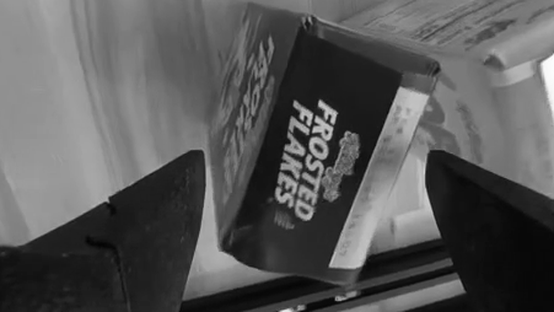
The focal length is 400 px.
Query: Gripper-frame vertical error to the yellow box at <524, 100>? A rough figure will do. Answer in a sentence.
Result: In the gripper frame, the yellow box at <524, 100>'s up/down displacement from the approach line is 17mm up.
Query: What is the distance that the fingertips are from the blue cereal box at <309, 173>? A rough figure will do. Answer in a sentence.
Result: From the fingertips, the distance to the blue cereal box at <309, 173> comes to 11mm.
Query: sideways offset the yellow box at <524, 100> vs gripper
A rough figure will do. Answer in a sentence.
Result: The lateral offset of the yellow box at <524, 100> from the gripper fingertips is 56mm to the right.
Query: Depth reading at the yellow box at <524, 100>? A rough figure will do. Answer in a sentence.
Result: The estimated depth of the yellow box at <524, 100> from the camera is 111mm.
